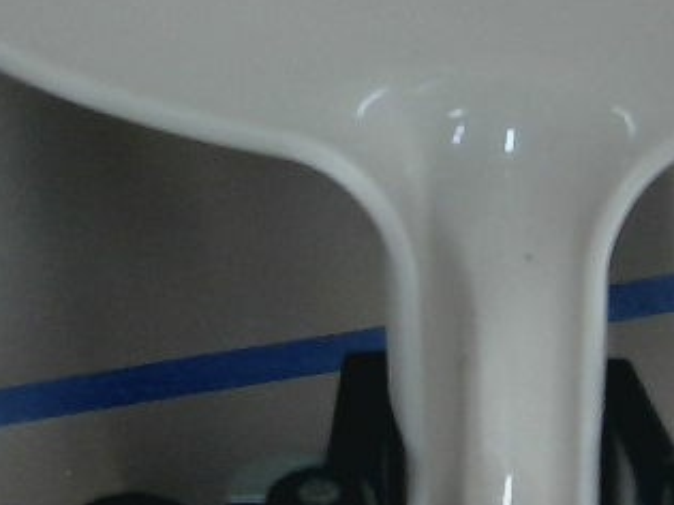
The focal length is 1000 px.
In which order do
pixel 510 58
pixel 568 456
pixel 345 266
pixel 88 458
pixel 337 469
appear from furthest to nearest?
pixel 88 458 > pixel 345 266 > pixel 510 58 > pixel 568 456 > pixel 337 469

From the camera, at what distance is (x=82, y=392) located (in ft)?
0.772

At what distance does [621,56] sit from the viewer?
0.532 ft

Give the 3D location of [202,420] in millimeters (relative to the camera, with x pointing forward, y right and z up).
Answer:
(239, -31, -39)

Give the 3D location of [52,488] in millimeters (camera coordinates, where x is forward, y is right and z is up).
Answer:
(248, -67, -56)

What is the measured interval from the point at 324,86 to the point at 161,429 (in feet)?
0.359

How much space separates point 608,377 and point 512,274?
0.068ft

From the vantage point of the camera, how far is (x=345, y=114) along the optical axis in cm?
16.0

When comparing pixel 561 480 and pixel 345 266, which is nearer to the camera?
pixel 561 480

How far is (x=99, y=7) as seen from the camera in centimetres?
16.1

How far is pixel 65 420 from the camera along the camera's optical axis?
23.9 centimetres

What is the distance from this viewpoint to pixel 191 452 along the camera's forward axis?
24.3cm

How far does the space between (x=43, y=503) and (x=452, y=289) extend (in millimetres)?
143

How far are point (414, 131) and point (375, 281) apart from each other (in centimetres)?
6.6

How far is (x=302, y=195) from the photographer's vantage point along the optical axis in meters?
0.212

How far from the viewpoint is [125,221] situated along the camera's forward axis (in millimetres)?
215

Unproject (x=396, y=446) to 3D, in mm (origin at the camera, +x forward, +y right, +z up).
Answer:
(142, 8, -27)

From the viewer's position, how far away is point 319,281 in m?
0.222

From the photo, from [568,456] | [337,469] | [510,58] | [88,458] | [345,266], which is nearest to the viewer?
[337,469]

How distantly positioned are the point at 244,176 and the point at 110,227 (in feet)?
0.102

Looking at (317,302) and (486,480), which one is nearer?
(486,480)

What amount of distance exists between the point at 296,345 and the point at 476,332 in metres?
0.086
